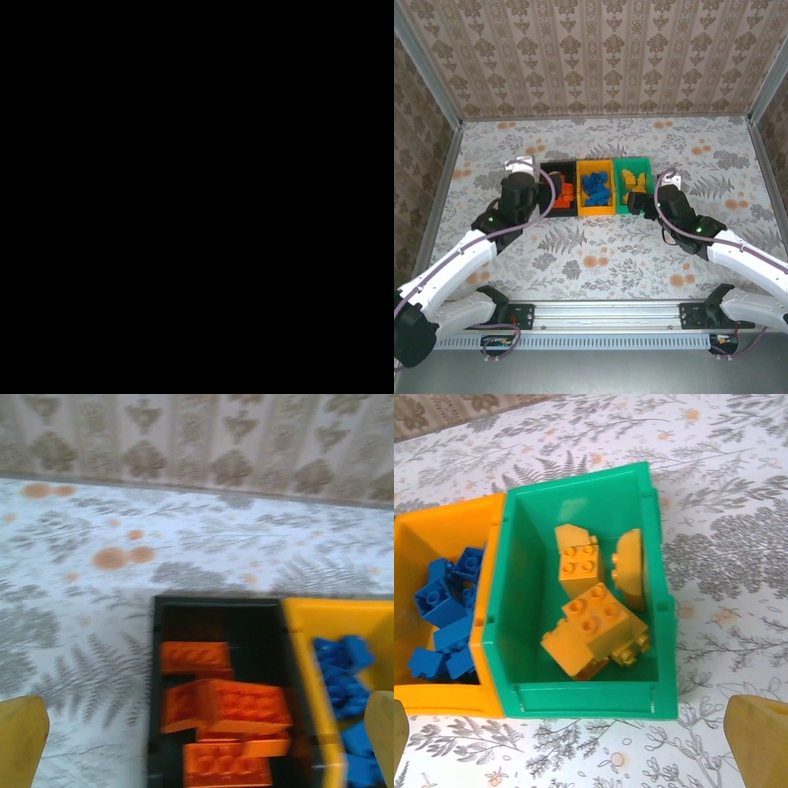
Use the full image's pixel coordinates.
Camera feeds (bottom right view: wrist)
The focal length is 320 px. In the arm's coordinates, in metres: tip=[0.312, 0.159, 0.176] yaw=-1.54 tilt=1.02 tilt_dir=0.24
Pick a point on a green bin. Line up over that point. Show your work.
Green bin: pixel (584, 702)
Going straight down, the gripper lands at: (639, 753)
Gap right in the image: about -0.027 m
Gap up in the image: about 0.029 m
Image right, in the arm's axes = (cos(yaw), sin(yaw)) = (cos(-1.54), sin(-1.54)) = (0.031, -1.000)
Image up, in the arm's axes = (-sin(yaw), cos(yaw)) = (1.000, 0.031)
Move = gap right * image right + gap up * image up = -0.027 * (0.031, -1.000) + 0.029 * (1.000, 0.031) = (0.028, 0.028) m
New position = tip + move = (0.312, 0.159) + (0.028, 0.028) = (0.340, 0.187) m
Length of the move = sqrt(0.028^2 + 0.028^2) = 0.040 m
Lined up already (within 0.02 m)? 0.040 >= 0.02, so no
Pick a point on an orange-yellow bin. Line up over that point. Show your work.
Orange-yellow bin: pixel (419, 693)
Going straight down, the gripper lands at: (639, 753)
Gap right in the image: about -0.158 m
Gap up in the image: about 0.044 m
Image right, in the arm's axes = (cos(yaw), sin(yaw)) = (cos(-1.54), sin(-1.54)) = (0.031, -1.000)
Image up, in the arm's axes = (-sin(yaw), cos(yaw)) = (1.000, 0.031)
Move = gap right * image right + gap up * image up = -0.158 * (0.031, -1.000) + 0.044 * (1.000, 0.031) = (0.039, 0.159) m
New position = tip + move = (0.312, 0.159) + (0.039, 0.159) = (0.351, 0.318) m
Length of the move = sqrt(0.039^2 + 0.159^2) = 0.164 m
Lined up already (within 0.02 m)? 0.164 >= 0.02, so no
